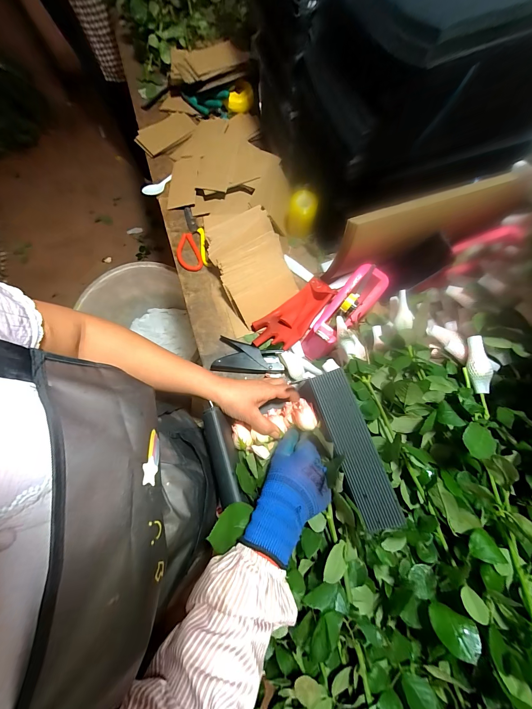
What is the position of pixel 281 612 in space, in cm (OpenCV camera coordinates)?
(1.5, 26.5, 27.6)

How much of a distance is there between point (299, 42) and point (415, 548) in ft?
2.674

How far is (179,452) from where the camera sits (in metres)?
0.379

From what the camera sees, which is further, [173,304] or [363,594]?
[173,304]

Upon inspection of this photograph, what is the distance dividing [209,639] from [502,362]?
1.765 feet

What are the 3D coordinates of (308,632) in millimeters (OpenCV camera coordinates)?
(54, 359, 348)

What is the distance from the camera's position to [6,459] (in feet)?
0.573

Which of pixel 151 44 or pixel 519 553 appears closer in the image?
pixel 519 553

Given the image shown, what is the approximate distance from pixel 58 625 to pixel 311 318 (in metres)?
0.541

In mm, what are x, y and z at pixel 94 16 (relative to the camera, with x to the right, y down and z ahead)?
(-582, -1150, 916)

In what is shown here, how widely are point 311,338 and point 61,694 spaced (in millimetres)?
525

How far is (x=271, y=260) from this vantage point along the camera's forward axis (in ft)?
1.939

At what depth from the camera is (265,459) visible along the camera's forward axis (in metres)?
0.442

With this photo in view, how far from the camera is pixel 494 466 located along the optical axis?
13.92 inches

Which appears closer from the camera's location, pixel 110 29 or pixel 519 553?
pixel 519 553

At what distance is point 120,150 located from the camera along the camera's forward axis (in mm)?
1868

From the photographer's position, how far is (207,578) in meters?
0.292

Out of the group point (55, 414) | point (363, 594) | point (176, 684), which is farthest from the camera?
point (363, 594)

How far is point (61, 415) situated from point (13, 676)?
5.34 inches

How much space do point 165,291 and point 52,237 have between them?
1.138 meters

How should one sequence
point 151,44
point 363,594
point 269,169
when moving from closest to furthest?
1. point 363,594
2. point 269,169
3. point 151,44

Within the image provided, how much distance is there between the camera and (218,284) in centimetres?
64.2

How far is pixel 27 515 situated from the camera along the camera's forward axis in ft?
0.550
